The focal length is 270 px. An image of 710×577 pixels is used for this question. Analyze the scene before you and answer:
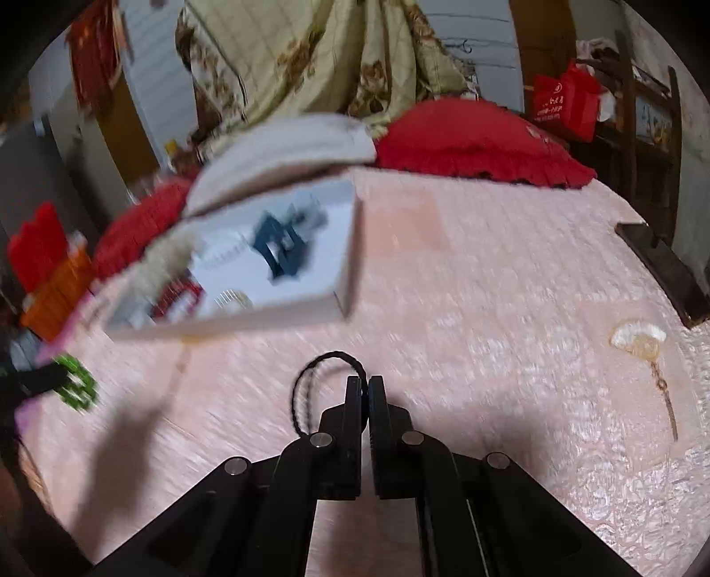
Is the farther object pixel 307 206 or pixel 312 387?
pixel 307 206

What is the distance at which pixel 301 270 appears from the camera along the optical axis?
255mm

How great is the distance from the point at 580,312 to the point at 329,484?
7.95 inches

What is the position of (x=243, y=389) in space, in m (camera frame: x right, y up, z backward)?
(-0.082, -0.053, -0.179)

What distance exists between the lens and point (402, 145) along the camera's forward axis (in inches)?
15.17

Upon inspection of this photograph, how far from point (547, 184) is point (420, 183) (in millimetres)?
187

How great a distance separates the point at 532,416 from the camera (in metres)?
0.122

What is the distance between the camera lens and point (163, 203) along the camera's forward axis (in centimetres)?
43.5

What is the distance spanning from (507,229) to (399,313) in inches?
6.04

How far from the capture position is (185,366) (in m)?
0.207

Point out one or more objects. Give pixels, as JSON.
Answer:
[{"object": "black hair tie", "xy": [305, 377]}]

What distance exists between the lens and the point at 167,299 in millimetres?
270

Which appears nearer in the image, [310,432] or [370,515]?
[370,515]

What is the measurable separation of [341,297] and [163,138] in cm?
148.0

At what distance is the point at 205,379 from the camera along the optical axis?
192 mm

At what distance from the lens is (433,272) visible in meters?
0.214

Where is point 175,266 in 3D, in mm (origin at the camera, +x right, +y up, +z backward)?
(-246, 66, -308)

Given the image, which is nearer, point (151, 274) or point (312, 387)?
point (312, 387)
